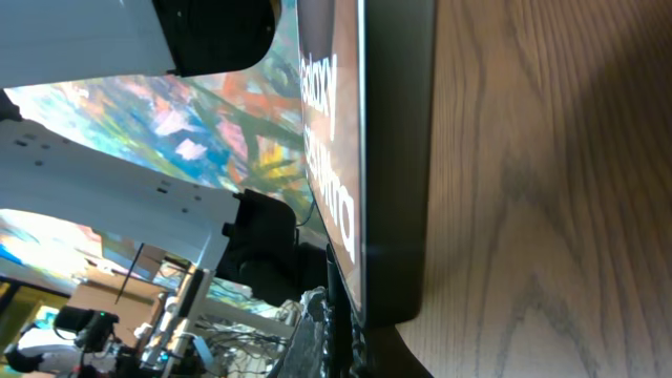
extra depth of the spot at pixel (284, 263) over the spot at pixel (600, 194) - 11 centimetres
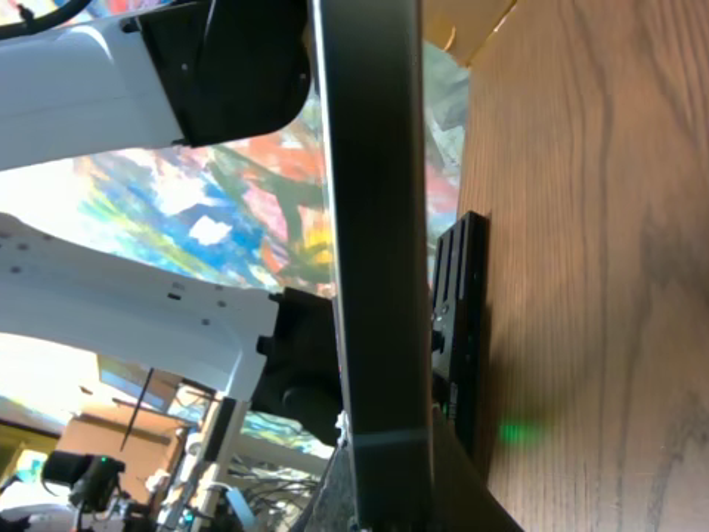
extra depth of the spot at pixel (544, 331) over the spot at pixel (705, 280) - 10 centimetres
